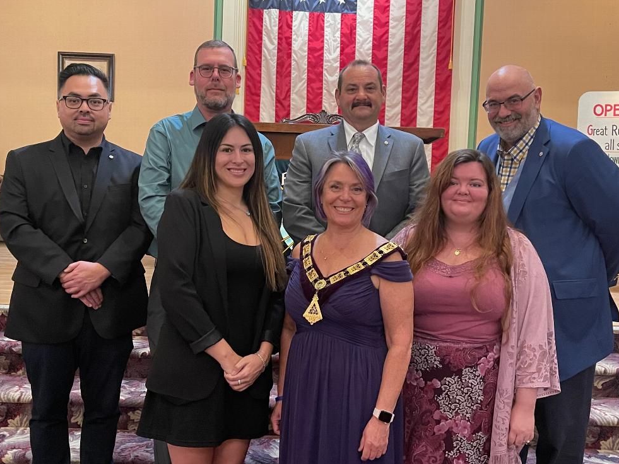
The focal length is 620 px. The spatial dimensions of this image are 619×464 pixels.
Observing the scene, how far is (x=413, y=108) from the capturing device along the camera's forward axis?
6.73 m

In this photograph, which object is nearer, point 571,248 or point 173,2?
point 571,248

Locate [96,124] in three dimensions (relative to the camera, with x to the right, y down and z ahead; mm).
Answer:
(-826, -418, 2423)

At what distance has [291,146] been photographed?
4672 mm

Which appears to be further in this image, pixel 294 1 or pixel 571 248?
pixel 294 1

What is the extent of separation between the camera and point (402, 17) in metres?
6.63

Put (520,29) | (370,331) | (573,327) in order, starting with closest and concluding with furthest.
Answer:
(370,331) < (573,327) < (520,29)

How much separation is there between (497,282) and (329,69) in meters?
5.15

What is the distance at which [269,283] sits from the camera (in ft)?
6.51

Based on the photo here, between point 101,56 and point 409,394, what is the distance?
230 inches

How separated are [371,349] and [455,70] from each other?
5487 mm

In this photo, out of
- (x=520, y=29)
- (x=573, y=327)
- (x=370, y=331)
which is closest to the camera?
(x=370, y=331)

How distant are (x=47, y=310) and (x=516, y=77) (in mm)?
1982

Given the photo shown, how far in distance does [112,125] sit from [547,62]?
15.5ft

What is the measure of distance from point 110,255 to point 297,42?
483cm

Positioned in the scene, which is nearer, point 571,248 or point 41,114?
point 571,248

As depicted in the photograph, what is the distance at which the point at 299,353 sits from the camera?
1.90 m

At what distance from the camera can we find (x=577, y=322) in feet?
7.39

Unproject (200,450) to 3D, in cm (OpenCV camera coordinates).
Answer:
(-34, 69, 197)

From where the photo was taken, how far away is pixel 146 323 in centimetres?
259

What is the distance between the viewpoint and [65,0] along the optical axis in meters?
6.66

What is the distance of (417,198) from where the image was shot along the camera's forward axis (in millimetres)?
2604

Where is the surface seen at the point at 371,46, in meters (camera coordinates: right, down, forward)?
(0.66, -1.98, 6.66)
